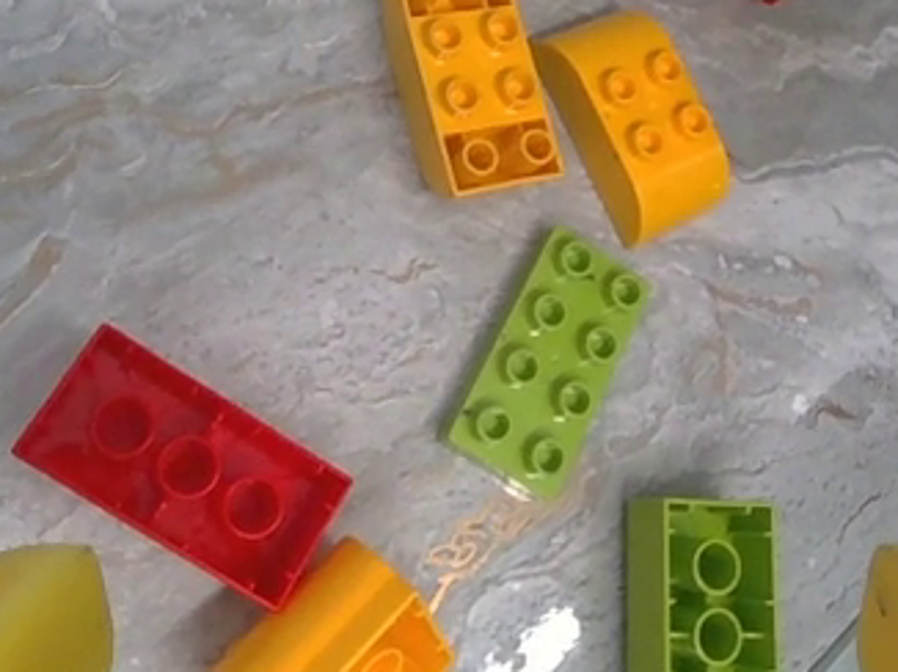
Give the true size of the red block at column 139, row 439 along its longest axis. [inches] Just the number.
2.5
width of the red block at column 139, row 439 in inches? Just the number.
1.2
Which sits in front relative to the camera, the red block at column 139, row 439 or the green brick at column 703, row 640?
red block
